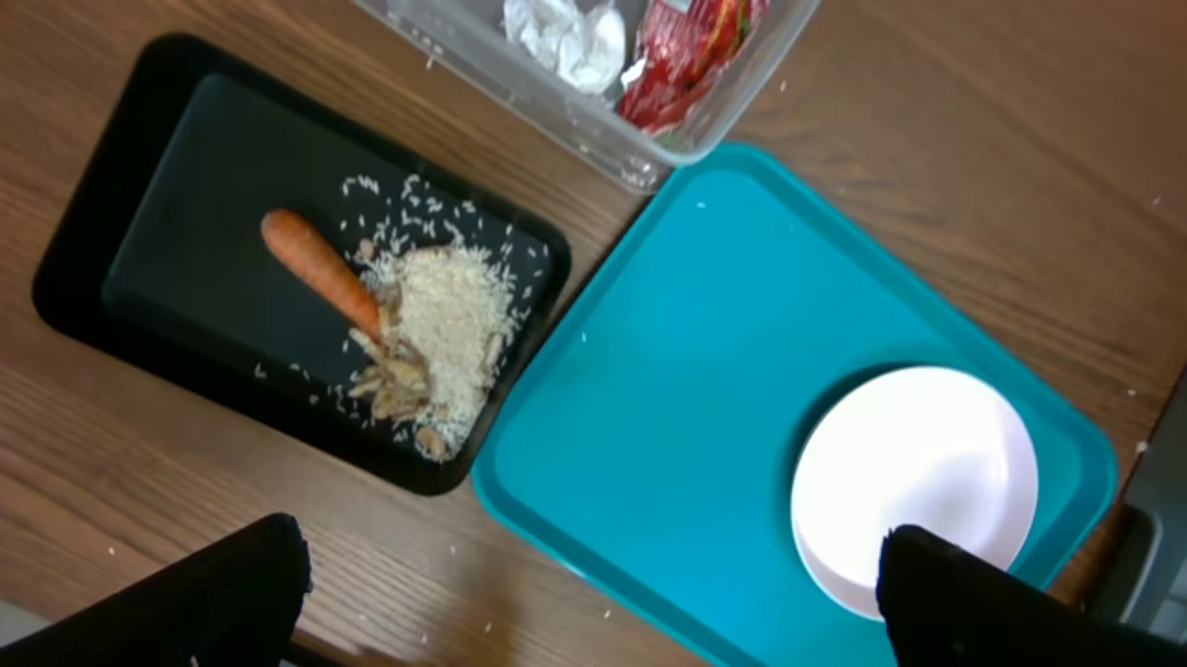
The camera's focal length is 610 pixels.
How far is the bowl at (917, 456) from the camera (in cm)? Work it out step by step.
True size ≈ 18.8 cm
Opposite edges: (792, 533), (1028, 438)
Size in pixels = sqrt((1028 - 792)^2 + (533 - 438)^2) = 254 px
Distance = focal length * true size / size in pixels = 610 * 18.8 / 254 = 45.1 cm
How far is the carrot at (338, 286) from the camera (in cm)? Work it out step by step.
True size ≈ 9.3 cm
Opposite edges: (267, 214), (379, 327)
Size in pixels = sqrt((379 - 267)^2 + (327 - 214)^2) = 159 px
Distance = focal length * true size / size in pixels = 610 * 9.3 / 159 = 35.7 cm
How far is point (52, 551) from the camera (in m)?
0.387
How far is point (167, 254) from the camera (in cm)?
37.6
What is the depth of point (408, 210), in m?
0.387
